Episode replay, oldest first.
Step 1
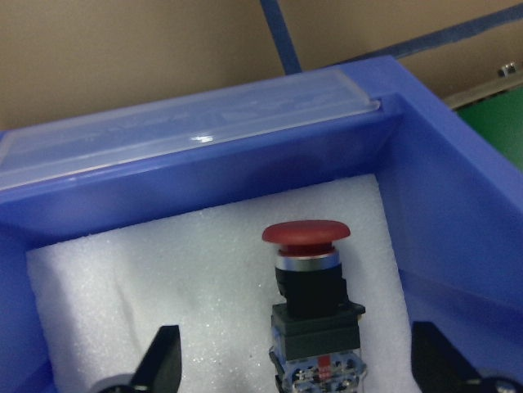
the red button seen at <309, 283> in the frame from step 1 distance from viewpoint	15.8 cm.
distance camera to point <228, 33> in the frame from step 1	21.7 cm.
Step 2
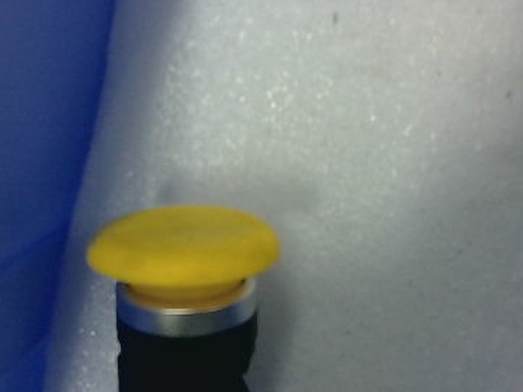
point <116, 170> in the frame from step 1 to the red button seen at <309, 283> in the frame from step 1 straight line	8.8 cm.
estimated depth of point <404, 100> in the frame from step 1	15.4 cm.
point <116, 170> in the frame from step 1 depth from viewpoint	14.1 cm.
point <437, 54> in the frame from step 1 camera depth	23.3 cm.
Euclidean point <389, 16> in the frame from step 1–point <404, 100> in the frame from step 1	10.5 cm.
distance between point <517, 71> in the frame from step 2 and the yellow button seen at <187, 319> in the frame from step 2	8.7 cm.
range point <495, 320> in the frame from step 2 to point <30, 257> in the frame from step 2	10.8 cm.
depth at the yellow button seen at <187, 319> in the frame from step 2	13.0 cm.
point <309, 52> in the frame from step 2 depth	14.8 cm.
